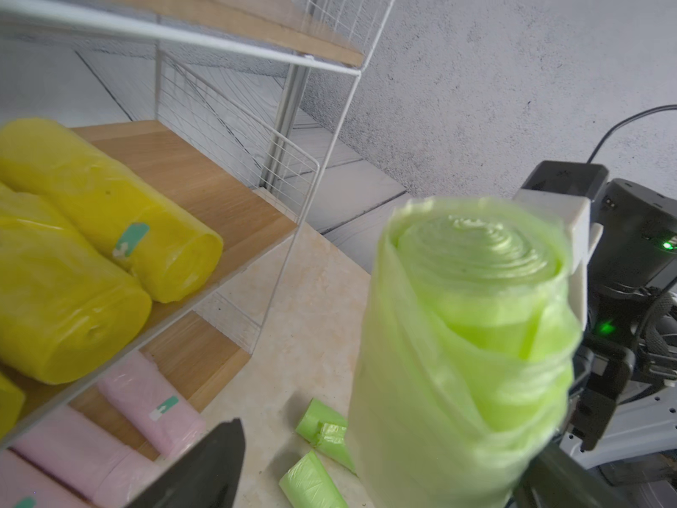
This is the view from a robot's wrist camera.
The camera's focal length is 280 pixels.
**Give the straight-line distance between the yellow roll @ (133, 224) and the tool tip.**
169mm

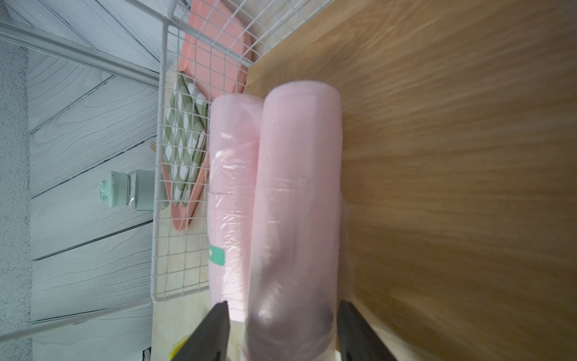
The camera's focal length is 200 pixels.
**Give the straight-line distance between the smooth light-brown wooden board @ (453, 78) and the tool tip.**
115mm

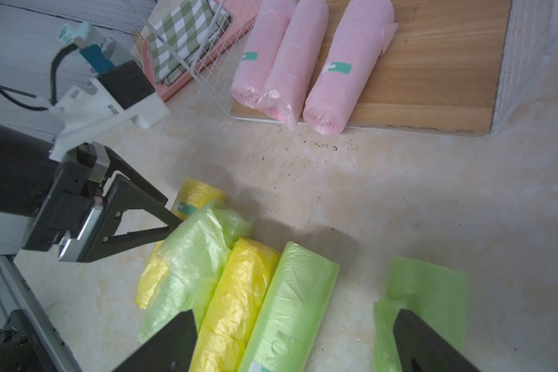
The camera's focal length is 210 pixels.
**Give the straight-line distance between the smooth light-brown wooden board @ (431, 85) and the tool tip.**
223mm

